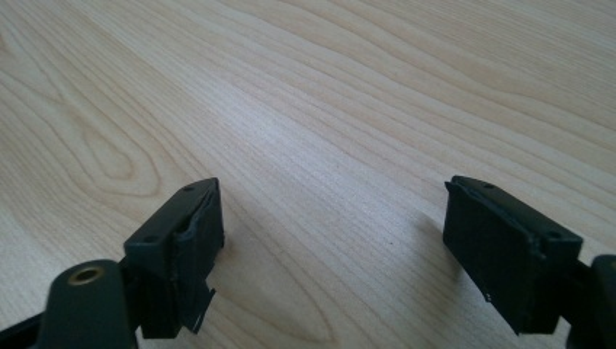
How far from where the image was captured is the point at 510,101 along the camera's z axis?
0.13m

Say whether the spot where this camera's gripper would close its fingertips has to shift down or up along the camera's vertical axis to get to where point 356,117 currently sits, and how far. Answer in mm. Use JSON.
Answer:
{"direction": "up", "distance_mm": 30}

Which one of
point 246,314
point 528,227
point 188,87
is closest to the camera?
point 528,227

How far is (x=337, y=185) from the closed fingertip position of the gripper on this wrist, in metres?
0.004

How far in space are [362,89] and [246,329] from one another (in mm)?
103

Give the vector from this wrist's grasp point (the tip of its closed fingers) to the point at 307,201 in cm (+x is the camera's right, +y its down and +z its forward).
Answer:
(-0.9, 0.3, -0.1)

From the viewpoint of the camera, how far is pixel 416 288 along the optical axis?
98 millimetres

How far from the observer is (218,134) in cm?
12.5

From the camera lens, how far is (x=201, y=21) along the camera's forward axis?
160mm

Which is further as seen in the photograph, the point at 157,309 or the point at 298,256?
the point at 298,256

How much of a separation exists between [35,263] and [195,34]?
11.6 cm

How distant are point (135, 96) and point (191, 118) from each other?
0.03 metres

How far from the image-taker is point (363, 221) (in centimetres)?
10.8

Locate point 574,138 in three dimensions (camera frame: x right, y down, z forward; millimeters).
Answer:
(106, -14, 125)

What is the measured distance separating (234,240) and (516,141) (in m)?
0.11

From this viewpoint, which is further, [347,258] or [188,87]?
[188,87]

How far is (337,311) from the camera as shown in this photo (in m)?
0.09

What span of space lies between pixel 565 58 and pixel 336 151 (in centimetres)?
12.1

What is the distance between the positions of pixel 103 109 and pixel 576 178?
0.19 m

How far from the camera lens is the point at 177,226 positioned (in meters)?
0.07

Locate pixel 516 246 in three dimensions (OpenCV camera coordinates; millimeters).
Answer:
(42, 15, 63)

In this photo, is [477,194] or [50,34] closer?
[477,194]

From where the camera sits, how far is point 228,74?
0.463ft

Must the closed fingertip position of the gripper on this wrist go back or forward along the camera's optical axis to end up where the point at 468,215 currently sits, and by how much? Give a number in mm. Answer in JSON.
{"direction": "back", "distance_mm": 34}

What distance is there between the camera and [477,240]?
0.07m

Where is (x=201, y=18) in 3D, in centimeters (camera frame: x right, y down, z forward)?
(-5.4, -8.0, 16.1)

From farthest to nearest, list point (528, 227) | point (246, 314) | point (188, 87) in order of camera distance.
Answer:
point (188, 87), point (246, 314), point (528, 227)
